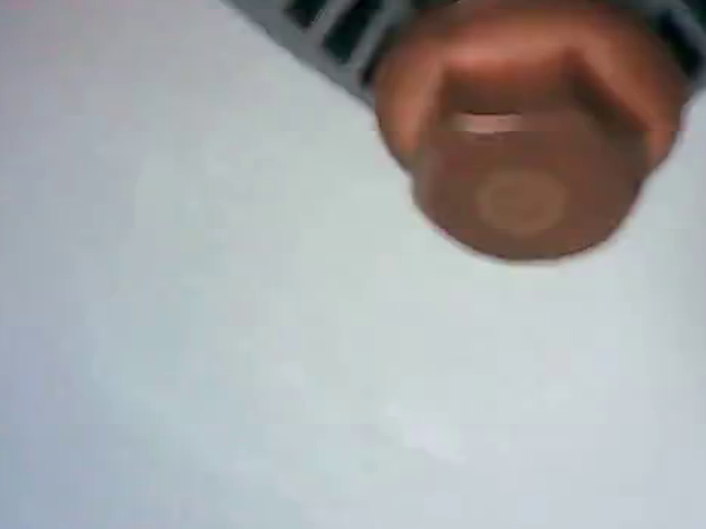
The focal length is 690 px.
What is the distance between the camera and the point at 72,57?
0.568ft

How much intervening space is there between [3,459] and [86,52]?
0.134 metres

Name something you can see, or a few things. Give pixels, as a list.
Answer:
- copper bolt [528, 125]

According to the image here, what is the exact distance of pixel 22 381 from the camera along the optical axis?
211 mm

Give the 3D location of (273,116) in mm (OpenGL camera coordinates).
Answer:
(-20, 38, -176)

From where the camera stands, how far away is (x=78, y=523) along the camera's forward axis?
231mm

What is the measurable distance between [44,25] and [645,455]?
20.6cm

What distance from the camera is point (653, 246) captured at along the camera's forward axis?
185 millimetres

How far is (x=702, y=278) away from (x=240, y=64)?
135 millimetres

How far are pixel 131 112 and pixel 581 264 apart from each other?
0.126m

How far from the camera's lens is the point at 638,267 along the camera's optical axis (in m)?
0.188

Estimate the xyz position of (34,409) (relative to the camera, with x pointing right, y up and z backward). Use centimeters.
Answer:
(-9.9, -4.5, -21.5)

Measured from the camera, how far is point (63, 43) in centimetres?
17.2

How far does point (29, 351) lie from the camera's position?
8.13 inches

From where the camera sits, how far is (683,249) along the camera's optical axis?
0.185 m
